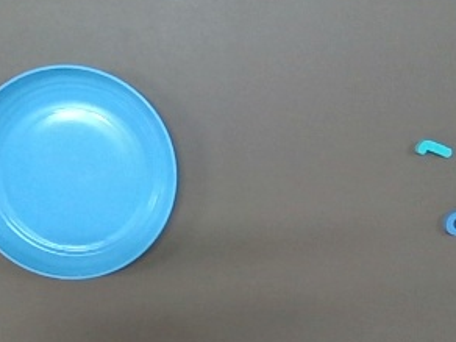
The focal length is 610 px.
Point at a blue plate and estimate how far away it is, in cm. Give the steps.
Pixel: (69, 156)
Edges: (68, 66), (68, 278)
Apparent size = 278 − 66 = 212 px
True size ≈ 19.7 cm
Depth = focal length × true size / apparent size = 610 × 19.7 / 212 = 56.7 cm
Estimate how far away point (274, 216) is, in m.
0.592
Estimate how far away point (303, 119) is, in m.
0.574
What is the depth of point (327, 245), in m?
0.599
